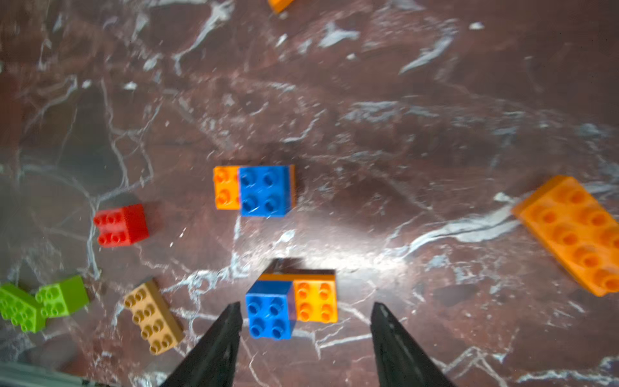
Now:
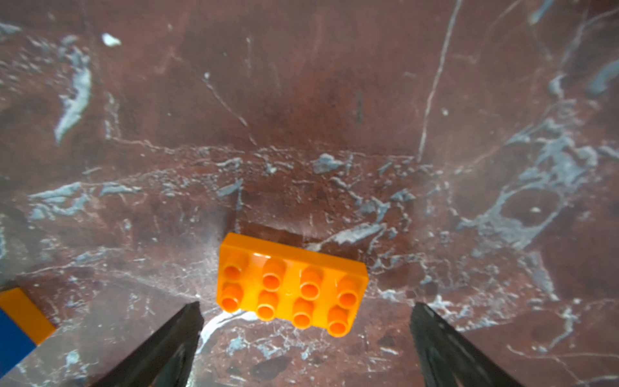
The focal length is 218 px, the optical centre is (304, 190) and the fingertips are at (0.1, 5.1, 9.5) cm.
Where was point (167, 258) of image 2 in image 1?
[423, 171]
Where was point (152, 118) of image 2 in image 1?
[475, 74]
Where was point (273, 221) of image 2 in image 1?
[524, 162]
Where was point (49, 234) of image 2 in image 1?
[347, 131]
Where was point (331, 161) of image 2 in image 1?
[591, 129]
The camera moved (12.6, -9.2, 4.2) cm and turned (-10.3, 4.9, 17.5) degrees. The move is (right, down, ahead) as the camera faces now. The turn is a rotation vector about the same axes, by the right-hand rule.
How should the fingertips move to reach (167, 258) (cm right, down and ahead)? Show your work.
Match in image 1: (423, 171)
Lens distortion: small
Corrected for the turn = (423, 171) rotated by (10.3, -4.9, -17.5) degrees = (388, 100)
Shift in x = 388 - 167 = 221 px
Pixels from centre = 388 - 304 = 84 px
Depth = (focal length × move right - pixels from centre × move ahead) / shift = (218 × 12.6 - 84 × 4.2) / 221 = (2746.8 - 352.8) / 221 = 2394 / 221 = 10.8 cm
Right of the camera ≈ -6.8 cm
Down from the camera ≈ 3.2 cm
Offset = (right, down, depth) - fingertips = (-6.8, 3.2, 10.8) - (0.1, 5.1, 9.5) = (-6.9, -1.9, 1.3) cm
Between the fingers? no
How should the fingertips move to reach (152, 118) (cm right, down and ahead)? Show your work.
Match in image 1: (475, 74)
Lens distortion: small
Corrected for the turn = (475, 74) rotated by (10.3, -4.9, -17.5) degrees = (417, -23)
Shift in x = 417 - 152 = 265 px
Pixels from centre = 417 - 304 = 113 px
Depth = (focal length × move right - pixels from centre × move ahead) / shift = (218 × 12.6 - 113 × 4.2) / 265 = (2746.8 - 474.6) / 265 = 2272.2 / 265 = 8.6 cm
Right of the camera ≈ -6.0 cm
Down from the camera ≈ -2.6 cm
Offset = (right, down, depth) - fingertips = (-6.0, -2.6, 8.6) - (0.1, 5.1, 9.5) = (-6.1, -7.7, -0.9) cm
Between the fingers? no
